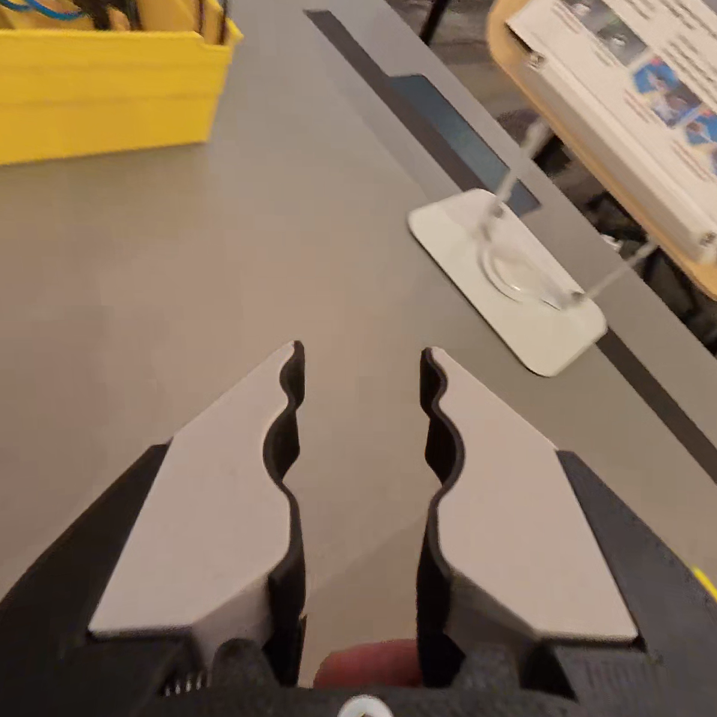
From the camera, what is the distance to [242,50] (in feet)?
1.881

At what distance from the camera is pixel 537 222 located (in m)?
0.630

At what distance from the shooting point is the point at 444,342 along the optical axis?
1.498 feet

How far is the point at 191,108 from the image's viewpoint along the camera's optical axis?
427 mm

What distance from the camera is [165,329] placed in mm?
356

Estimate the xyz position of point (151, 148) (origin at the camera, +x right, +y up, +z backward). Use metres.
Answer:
(-0.181, 0.180, -0.443)

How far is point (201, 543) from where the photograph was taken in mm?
72

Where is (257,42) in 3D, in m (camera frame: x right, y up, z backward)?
(-0.115, 0.359, -0.593)

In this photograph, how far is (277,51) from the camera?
0.599 m

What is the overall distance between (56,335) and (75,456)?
0.086 metres

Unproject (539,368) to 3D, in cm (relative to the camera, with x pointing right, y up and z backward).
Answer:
(18.2, -1.3, -48.4)

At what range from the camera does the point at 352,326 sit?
0.424 meters

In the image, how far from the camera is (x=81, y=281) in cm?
35.1
